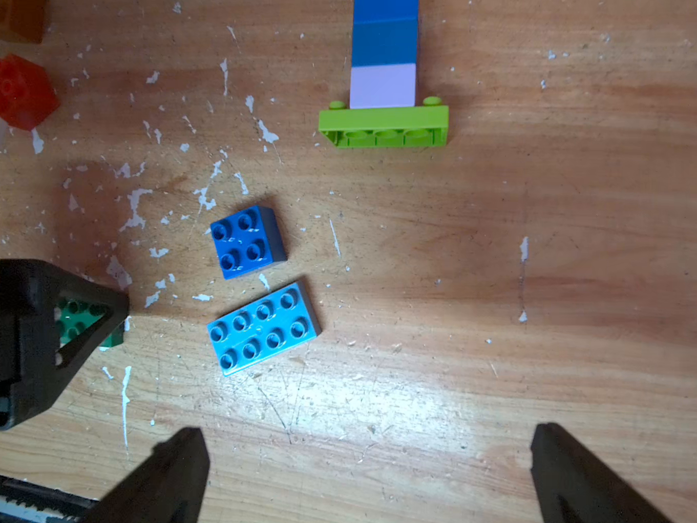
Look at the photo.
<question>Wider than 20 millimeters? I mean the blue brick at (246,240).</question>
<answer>Yes</answer>
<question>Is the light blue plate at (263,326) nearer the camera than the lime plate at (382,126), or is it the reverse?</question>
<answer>That's the lime plate.</answer>
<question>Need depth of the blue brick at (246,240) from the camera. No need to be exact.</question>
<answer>194 millimeters or so.</answer>
